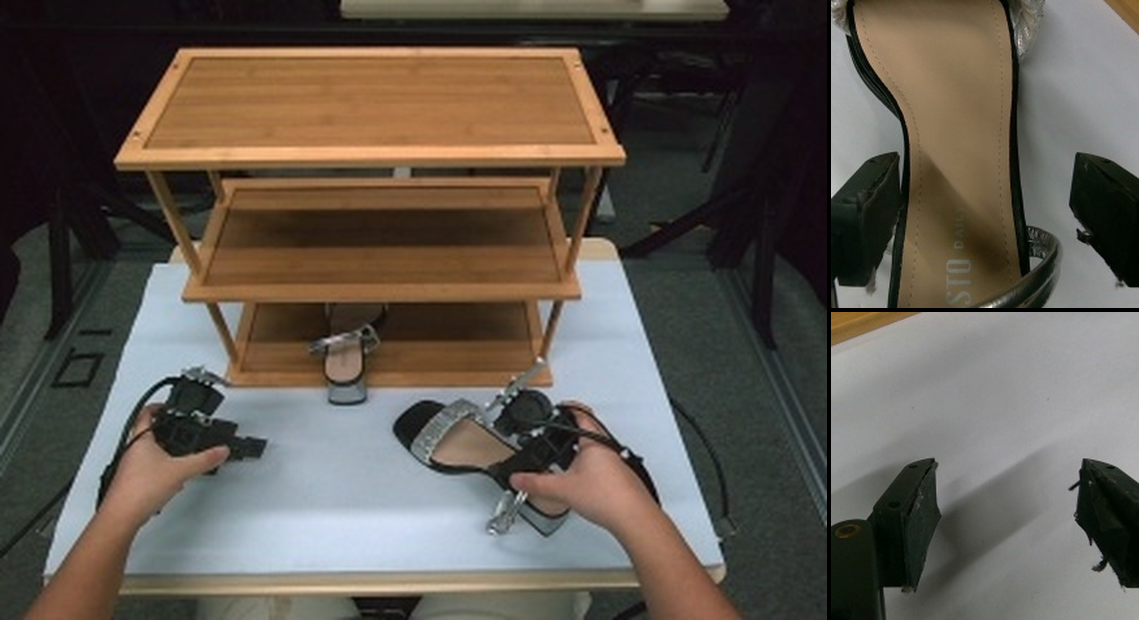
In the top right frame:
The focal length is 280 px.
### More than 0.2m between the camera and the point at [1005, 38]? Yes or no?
No

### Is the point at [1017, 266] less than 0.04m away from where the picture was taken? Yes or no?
No

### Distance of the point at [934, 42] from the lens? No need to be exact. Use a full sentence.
Judging by eye, the point at [934, 42] is 0.14m from the camera.

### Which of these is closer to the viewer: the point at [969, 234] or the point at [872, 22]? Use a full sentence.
Comparing how far the point at [969, 234] and the point at [872, 22] are from the camera, the nearer is the point at [969, 234].

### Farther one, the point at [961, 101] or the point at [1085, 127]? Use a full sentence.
Between the point at [961, 101] and the point at [1085, 127], the more distant from the lens is the point at [1085, 127].

